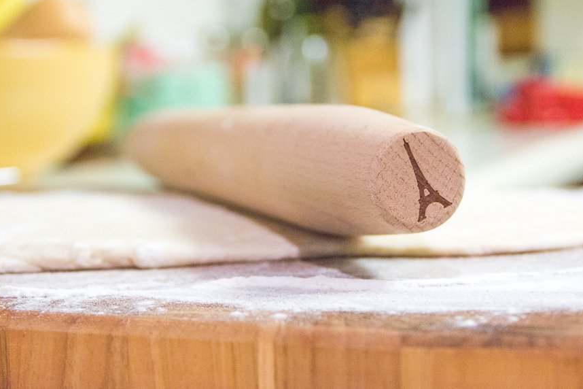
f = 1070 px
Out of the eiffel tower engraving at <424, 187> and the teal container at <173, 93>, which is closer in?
the eiffel tower engraving
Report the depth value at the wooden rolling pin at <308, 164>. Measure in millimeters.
approximately 404 mm
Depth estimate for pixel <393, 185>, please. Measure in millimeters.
approximately 367 mm
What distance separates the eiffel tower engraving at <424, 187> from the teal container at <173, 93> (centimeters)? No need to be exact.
approximately 110 cm
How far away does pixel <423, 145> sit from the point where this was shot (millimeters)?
approximately 366 mm
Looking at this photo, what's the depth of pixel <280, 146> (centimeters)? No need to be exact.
approximately 43 cm
